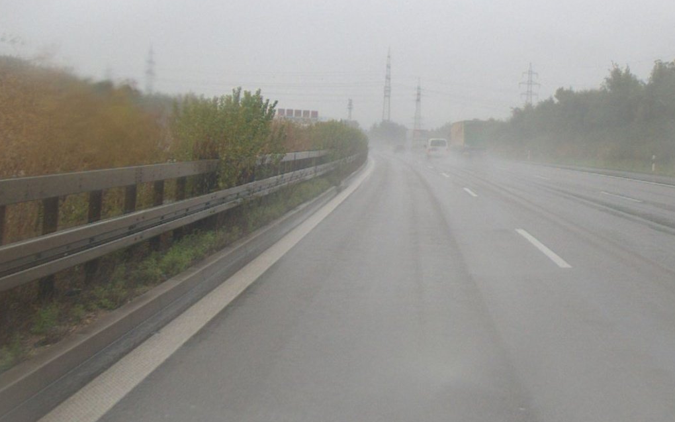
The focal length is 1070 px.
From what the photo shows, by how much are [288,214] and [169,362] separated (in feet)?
43.3

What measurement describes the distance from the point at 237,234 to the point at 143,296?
19.1 feet

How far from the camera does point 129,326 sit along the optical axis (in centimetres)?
846

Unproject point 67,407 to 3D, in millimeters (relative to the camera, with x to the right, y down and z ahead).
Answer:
(-1515, 1046, 6326)

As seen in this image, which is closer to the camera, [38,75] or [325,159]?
[38,75]

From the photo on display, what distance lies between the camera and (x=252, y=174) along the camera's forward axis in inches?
713

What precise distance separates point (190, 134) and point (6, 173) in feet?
22.0

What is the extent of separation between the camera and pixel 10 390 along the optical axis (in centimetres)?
645

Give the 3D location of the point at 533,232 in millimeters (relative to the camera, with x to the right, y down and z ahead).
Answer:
(3370, 364, 18295)

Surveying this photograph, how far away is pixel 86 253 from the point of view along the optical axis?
936cm

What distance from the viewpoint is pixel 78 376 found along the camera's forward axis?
6969 millimetres

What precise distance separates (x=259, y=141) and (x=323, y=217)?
15.1 feet

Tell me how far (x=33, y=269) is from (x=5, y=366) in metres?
1.67

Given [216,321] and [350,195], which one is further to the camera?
[350,195]

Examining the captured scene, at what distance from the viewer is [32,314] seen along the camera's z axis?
9024 millimetres

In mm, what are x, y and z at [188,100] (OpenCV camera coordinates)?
(-2234, -1597, 16357)

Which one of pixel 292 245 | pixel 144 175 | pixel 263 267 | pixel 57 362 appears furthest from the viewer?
pixel 292 245

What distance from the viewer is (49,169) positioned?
9.72 meters

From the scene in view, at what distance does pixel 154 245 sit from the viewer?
1408 cm

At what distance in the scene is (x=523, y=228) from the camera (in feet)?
62.9

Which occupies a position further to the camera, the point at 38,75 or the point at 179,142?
the point at 179,142

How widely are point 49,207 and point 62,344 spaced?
7.35 ft

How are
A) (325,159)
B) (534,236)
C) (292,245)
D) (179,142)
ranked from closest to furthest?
(179,142)
(292,245)
(534,236)
(325,159)
